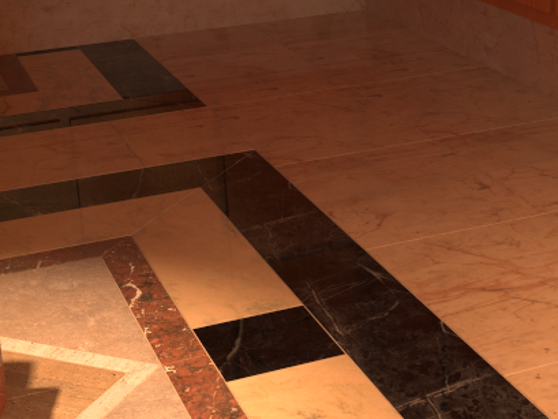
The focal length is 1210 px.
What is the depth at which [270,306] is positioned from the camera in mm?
2584

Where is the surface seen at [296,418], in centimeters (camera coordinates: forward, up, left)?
(216, -37, -3)

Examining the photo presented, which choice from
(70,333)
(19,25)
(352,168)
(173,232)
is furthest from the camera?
(19,25)

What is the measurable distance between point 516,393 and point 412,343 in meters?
0.27

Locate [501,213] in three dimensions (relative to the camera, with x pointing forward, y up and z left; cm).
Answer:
(298, -1, -55)

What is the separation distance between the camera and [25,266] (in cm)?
286

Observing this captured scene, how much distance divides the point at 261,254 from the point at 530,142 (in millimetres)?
1040

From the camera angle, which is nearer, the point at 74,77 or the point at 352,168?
the point at 352,168

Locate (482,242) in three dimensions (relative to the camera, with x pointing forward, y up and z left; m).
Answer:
(2.83, -0.08, -0.48)

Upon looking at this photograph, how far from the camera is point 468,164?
3.33 meters

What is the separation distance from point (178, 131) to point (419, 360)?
5.38 feet

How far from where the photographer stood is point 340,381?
227 cm

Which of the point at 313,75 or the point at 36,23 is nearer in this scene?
the point at 313,75

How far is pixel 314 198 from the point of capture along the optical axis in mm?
3158

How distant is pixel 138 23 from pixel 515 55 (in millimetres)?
1655

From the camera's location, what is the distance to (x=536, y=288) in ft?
8.46

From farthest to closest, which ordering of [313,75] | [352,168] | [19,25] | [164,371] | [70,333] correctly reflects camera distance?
[19,25] > [313,75] > [352,168] > [70,333] > [164,371]

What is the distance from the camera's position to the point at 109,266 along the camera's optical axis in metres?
2.83

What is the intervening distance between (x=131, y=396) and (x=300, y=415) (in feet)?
1.07

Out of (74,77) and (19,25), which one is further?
(19,25)

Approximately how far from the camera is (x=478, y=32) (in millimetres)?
4304

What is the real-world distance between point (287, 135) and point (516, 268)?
45.7 inches

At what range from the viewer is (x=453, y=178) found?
10.6ft
